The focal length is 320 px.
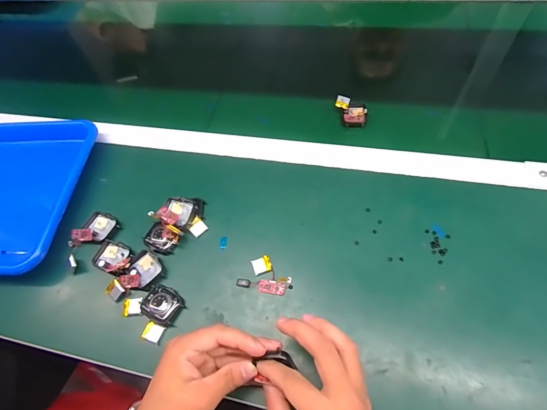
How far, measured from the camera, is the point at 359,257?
1.247 feet

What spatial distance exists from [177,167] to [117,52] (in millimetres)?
1070

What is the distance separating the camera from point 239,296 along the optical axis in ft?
1.221

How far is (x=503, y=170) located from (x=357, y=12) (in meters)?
0.583

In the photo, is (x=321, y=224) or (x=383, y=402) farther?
(x=321, y=224)

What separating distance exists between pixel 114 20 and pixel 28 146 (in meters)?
0.924

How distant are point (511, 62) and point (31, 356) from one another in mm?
1094

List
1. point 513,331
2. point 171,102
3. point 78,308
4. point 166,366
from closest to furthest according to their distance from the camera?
point 166,366 < point 513,331 < point 78,308 < point 171,102

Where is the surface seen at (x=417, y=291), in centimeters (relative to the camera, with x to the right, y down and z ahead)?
(15.7, 9.5, 35.0)

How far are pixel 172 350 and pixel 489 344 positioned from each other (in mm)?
303

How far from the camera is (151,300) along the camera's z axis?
14.59 inches

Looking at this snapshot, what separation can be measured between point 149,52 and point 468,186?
4.317ft

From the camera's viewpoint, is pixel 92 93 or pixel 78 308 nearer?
pixel 78 308

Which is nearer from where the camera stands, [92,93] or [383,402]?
[383,402]

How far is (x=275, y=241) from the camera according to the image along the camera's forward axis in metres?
0.399

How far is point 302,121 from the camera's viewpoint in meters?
0.494

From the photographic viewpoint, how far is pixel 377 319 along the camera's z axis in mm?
343

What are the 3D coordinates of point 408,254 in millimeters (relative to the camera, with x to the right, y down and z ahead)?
(157, 58, 373)

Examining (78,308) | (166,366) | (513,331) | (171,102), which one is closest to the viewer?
(166,366)

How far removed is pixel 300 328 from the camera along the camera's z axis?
28.0cm

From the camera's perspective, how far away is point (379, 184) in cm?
42.2

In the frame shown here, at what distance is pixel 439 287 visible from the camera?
13.76 inches

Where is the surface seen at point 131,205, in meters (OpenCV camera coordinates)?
(-0.200, 0.002, 0.456)
